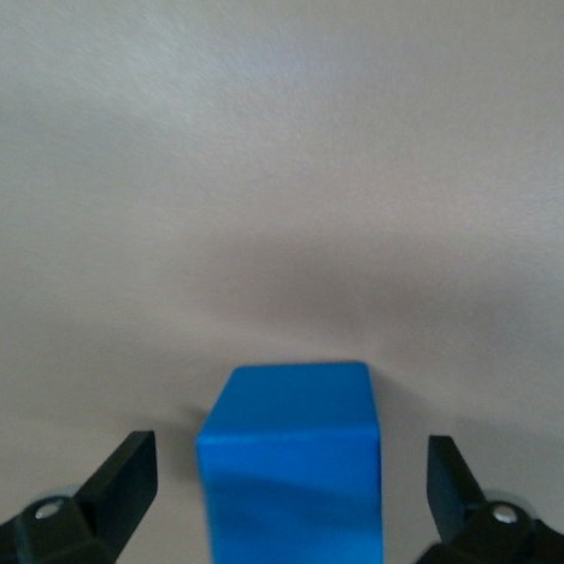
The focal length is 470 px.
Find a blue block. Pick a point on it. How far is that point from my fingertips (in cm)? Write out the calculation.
Where the fingertips would meet: pixel (296, 446), depth ≈ 16.4 cm
Blue block: pixel (288, 444), depth ≈ 12.7 cm
Ahead = object depth - fingertip depth = 12.7 - 16.4 = -3.7 cm
Right of the fingertips ≈ 0.0 cm
Down from the fingertips ≈ -1.4 cm
Straight-line distance = √(ahead² + right² + down²) = √((-3.7)² + 0.0² + (-1.4)²) = 4.0 cm
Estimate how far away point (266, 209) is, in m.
0.16
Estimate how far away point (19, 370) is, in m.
0.17
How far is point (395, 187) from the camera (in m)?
0.16
